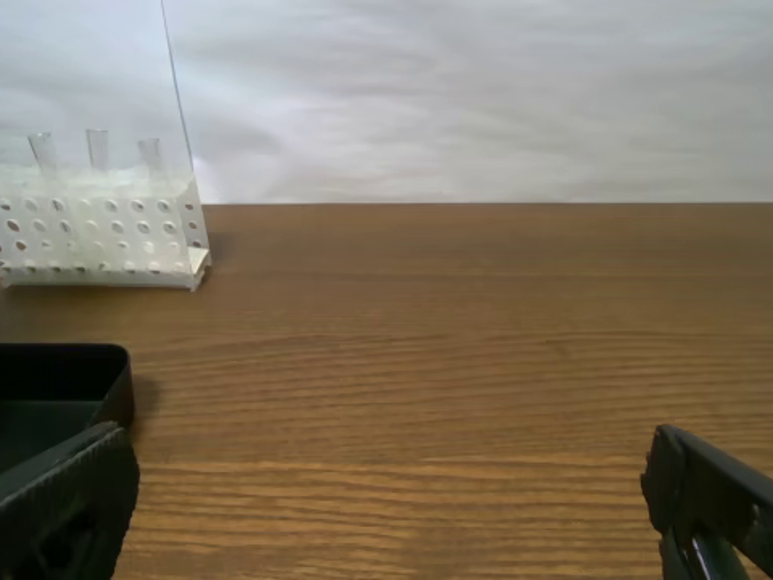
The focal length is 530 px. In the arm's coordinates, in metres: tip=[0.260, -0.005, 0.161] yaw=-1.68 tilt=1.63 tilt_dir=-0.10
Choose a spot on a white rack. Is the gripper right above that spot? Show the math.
White rack: at (87, 240)
Where the gripper would land: below the picture
Gap right in the picture ≈ -0.286 m
Gap up in the picture ≈ 0.325 m
Picture right, in the arm's axes = (cos(yaw), sin(yaw)) = (cos(-1.68), sin(-1.68)) = (-0.109, -0.994)
Picture up, in the arm's axes = (-sin(yaw), cos(yaw)) = (0.994, -0.109)
Move = gap right × picture right + gap up × picture up = -0.286 × (-0.109, -0.994) + 0.325 × (0.994, -0.109) = (0.354, 0.249) m
Goal = tip + move = (0.260, -0.005) + (0.354, 0.249) = (0.614, 0.244) m
Distance to move = √(0.354² + 0.249²) = 0.433 m
Lined up (within 0.02 m)? 0.433 ≥ 0.02, so no
